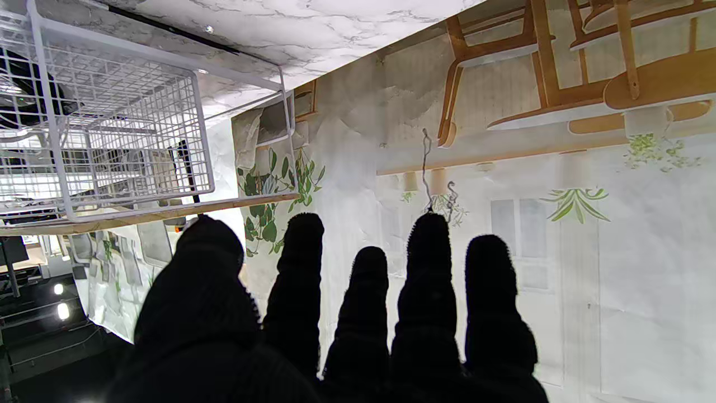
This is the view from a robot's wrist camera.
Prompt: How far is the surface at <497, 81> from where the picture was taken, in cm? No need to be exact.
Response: About 53 cm

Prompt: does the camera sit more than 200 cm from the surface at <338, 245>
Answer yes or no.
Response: No

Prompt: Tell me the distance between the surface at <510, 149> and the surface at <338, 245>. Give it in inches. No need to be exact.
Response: About 17 in

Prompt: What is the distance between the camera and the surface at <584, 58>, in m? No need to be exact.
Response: About 0.46 m

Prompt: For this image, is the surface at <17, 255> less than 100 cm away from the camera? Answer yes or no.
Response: No

